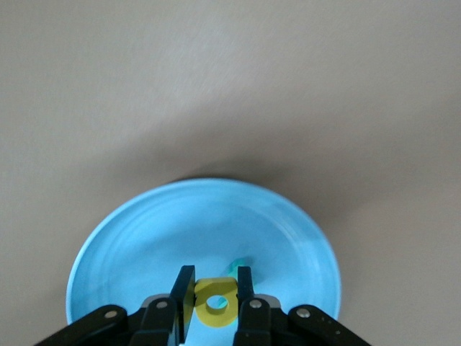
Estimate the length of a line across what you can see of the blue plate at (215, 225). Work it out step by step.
Actual size ≈ 17.1 cm
Edge pixels: (80, 251), (330, 247)
Size in the image = sqrt((330 - 80)^2 + (251 - 247)^2) = 250 px
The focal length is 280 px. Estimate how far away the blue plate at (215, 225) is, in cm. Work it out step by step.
Depth = focal length * actual size / size in the image = 280 * 17.1 / 250 = 19.2 cm
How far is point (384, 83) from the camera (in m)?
0.204
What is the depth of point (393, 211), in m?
0.228
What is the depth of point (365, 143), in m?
0.213
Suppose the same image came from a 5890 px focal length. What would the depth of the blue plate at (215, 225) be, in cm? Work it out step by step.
Depth = focal length * actual size / size in the image = 5890 * 17.1 / 250 = 402.9 cm
